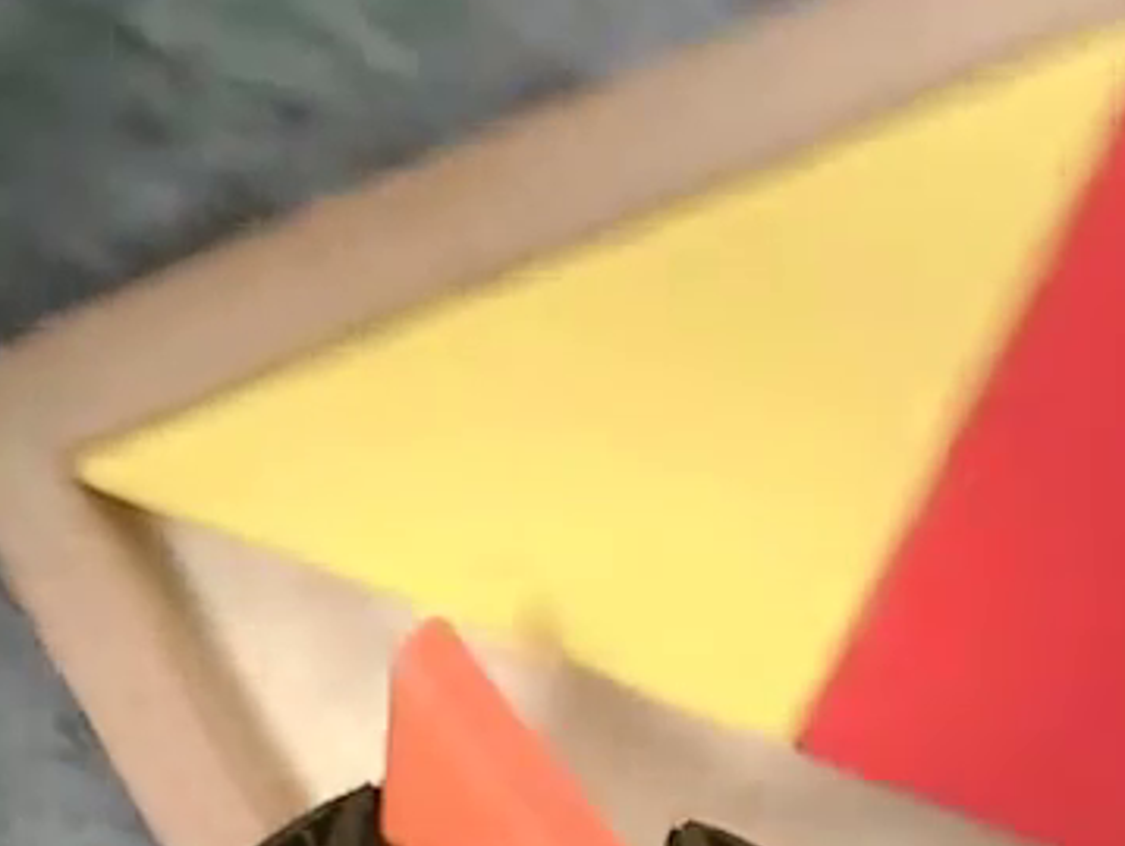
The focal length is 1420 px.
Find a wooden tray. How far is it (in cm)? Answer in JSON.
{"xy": [224, 668], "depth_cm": 14.1}
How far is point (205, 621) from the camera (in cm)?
13.9
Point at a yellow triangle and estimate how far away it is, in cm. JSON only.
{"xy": [648, 454], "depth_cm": 13.3}
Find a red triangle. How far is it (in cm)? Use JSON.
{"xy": [1070, 668], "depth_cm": 14.6}
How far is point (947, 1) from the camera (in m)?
0.122
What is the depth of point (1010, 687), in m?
0.146
